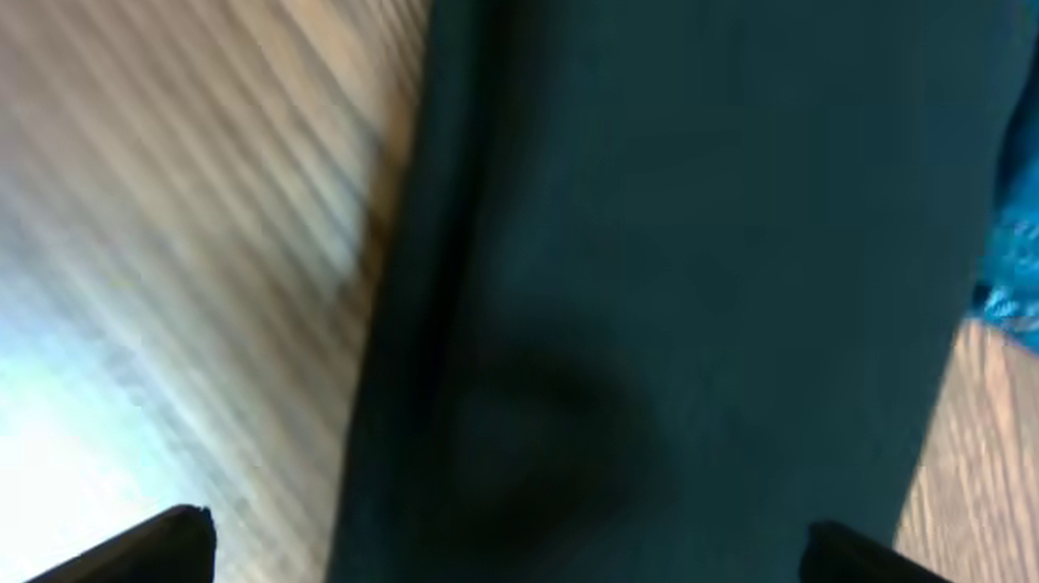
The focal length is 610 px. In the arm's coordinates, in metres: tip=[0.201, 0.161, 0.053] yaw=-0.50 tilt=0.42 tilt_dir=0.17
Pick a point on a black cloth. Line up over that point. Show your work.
Black cloth: pixel (691, 267)
Where the gripper would land: (437, 442)
Error right in the picture ≈ 0.054 m
Error up in the picture ≈ 0.037 m
Picture right, in the arm's axes = (cos(yaw), sin(yaw)) = (cos(-0.50), sin(-0.50)) = (0.878, -0.479)
Picture up, in the arm's axes = (-sin(yaw), cos(yaw)) = (0.479, 0.878)
Move = error right × picture right + error up × picture up = 0.054 × (0.878, -0.479) + 0.037 × (0.479, 0.878) = (0.065, 0.007) m
Goal = tip + move = (0.201, 0.161) + (0.065, 0.007) = (0.266, 0.168) m
Distance to move = √(0.065² + 0.007²) = 0.065 m
Lined up before moving (within 0.02 m)? 0.065 ≥ 0.02, so no
